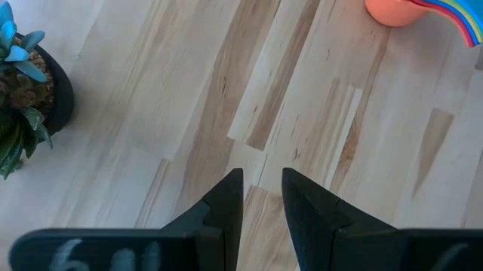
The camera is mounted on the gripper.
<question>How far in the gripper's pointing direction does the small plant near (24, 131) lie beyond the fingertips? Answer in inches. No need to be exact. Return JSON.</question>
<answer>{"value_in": 3}</answer>
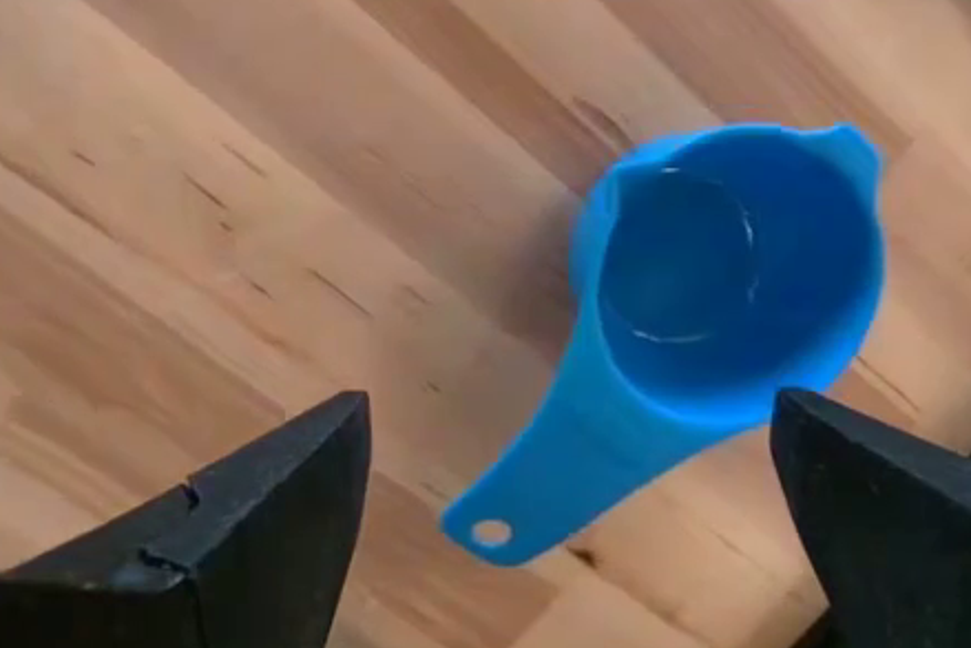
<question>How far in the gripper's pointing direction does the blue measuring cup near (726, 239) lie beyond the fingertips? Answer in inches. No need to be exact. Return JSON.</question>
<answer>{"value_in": 4}</answer>
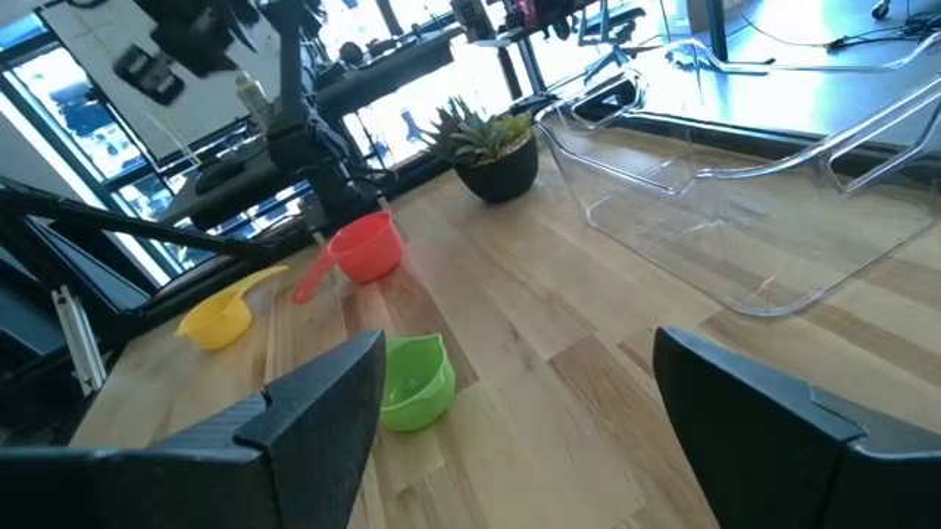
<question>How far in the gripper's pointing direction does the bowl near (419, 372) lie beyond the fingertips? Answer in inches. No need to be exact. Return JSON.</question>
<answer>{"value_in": 8}</answer>
